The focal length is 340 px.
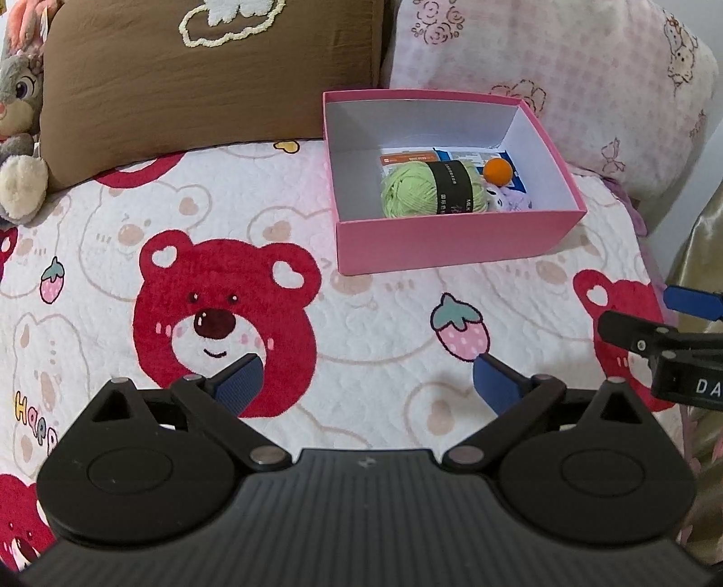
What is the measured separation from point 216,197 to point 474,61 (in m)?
0.403

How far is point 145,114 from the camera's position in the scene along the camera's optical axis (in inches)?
14.01

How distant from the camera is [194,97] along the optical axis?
364 millimetres

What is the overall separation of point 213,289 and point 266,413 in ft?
0.505

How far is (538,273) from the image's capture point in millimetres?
403

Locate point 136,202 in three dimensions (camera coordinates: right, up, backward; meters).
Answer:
(-0.318, 0.119, -0.379)

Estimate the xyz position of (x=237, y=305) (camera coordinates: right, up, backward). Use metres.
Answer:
(-0.144, -0.018, -0.361)

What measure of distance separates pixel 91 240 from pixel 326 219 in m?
0.332

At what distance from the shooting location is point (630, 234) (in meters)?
0.430

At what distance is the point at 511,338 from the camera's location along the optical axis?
1.209 ft

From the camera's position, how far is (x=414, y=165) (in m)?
0.350

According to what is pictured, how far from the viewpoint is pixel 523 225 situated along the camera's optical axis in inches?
12.71

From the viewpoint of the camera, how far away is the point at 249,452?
6.3 cm

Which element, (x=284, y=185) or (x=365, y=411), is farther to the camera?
(x=284, y=185)

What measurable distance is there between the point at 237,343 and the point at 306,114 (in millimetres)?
326

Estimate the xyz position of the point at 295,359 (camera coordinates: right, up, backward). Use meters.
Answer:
(-0.074, -0.073, -0.342)

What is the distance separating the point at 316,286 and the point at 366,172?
0.182 m

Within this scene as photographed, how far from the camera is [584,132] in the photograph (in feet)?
1.276

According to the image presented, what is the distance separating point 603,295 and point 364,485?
48.0cm
